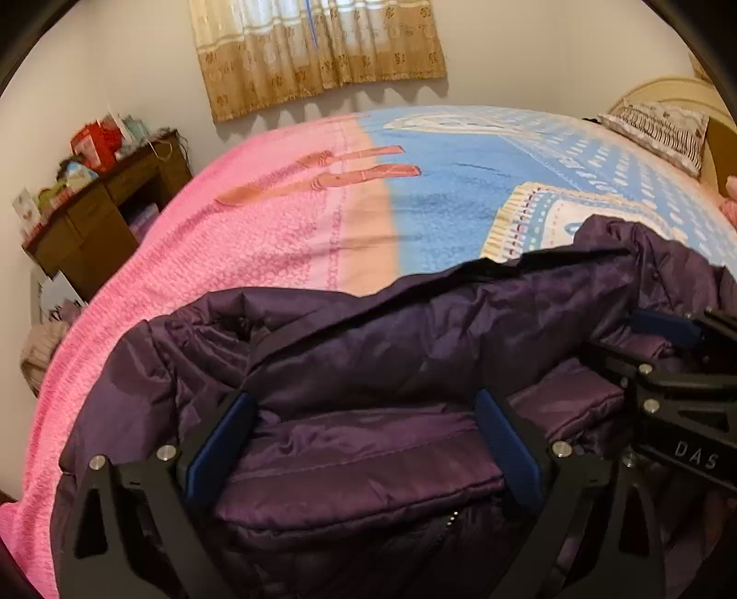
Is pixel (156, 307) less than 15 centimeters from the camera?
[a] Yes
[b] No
[b]
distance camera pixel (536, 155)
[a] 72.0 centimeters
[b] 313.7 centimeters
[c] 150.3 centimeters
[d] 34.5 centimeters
[d]
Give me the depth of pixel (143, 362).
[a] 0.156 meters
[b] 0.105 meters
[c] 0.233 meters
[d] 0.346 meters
[b]
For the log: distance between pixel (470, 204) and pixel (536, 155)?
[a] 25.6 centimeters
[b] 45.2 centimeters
[a]
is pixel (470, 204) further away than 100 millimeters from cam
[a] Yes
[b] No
[a]
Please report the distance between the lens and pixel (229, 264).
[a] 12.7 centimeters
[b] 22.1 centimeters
[b]
